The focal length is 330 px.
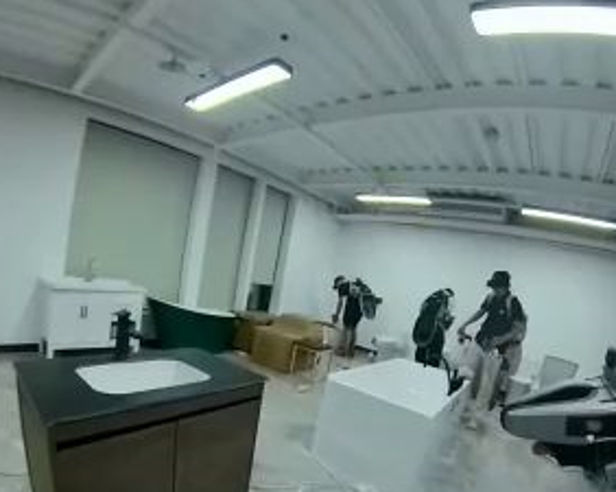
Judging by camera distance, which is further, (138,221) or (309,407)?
(138,221)

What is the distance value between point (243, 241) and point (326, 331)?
1.892m

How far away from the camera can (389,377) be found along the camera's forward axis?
7.249ft

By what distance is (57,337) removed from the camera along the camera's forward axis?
249.1 centimetres

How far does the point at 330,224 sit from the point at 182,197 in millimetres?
2867

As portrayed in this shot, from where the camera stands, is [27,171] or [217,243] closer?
[27,171]

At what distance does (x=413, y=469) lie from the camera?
4.881 feet

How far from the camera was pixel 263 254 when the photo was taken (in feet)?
17.529

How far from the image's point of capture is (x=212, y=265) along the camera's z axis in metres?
4.567

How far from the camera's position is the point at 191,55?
259.4cm

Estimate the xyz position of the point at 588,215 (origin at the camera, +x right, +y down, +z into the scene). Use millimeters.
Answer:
(3296, -564, 3387)

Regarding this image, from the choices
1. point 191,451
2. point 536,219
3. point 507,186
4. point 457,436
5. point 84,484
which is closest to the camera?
point 84,484

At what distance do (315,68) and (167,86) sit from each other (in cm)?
156.3

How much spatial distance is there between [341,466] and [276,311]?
3.813 m

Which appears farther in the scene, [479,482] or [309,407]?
[309,407]

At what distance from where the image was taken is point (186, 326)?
3.385 m

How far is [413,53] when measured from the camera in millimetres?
2284

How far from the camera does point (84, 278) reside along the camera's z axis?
122.93 inches

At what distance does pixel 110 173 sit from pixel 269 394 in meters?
2.939

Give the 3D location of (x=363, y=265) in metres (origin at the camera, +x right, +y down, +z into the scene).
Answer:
(1.002, 0.333, 5.965)

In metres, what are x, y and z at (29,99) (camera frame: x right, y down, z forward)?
(-2.616, -1.610, 2.671)

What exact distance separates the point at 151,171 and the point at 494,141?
12.301ft

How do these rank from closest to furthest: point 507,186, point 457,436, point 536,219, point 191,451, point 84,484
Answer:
point 84,484, point 191,451, point 457,436, point 507,186, point 536,219
